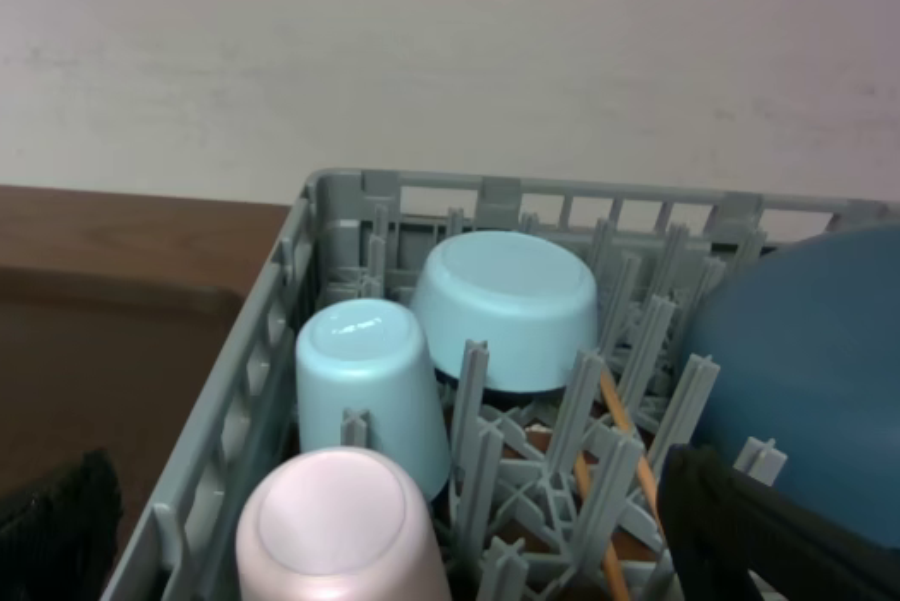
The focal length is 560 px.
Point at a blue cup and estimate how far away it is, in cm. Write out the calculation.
Position in the image: (365, 358)
Edge pixels: (297, 405), (438, 397)
Apparent size = sqrt((438 - 297)^2 + (405 - 397)^2) = 141 px
True size ≈ 6.2 cm
Distance = focal length * true size / apparent size = 560 * 6.2 / 141 = 24.6 cm
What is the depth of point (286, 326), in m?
0.315
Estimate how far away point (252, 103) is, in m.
0.575
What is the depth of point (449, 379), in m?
0.310
